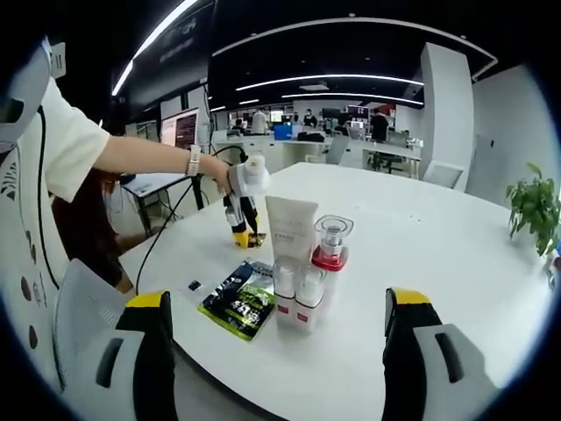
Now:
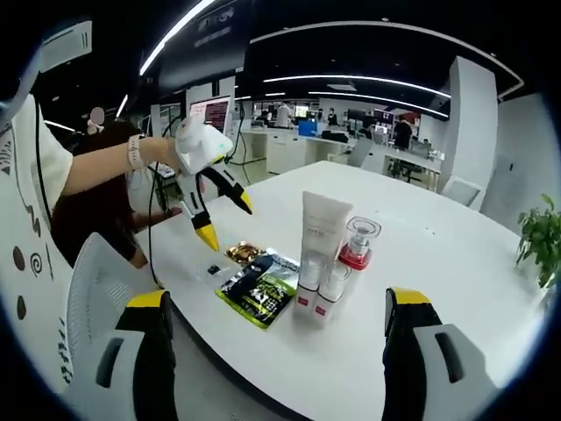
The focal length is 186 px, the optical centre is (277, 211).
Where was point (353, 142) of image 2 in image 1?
[330, 140]
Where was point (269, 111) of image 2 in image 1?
[244, 120]
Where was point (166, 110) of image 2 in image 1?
[143, 128]
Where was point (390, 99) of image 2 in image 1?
[363, 94]
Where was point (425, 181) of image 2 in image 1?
[406, 170]
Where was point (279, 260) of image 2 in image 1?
[259, 269]
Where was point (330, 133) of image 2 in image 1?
[305, 135]
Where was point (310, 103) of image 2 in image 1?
[285, 107]
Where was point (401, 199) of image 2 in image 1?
[381, 191]
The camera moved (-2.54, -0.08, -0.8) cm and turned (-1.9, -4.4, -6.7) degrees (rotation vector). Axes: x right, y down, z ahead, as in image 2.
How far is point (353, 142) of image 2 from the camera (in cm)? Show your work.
Same point in image 1: (330, 140)
Lens distortion: too large to triangulate
Depth by eye ≈ 236.8 cm
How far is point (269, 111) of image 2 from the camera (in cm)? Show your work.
Same point in image 1: (244, 120)
Lens distortion: too large to triangulate
Depth by eye ≈ 475.5 cm
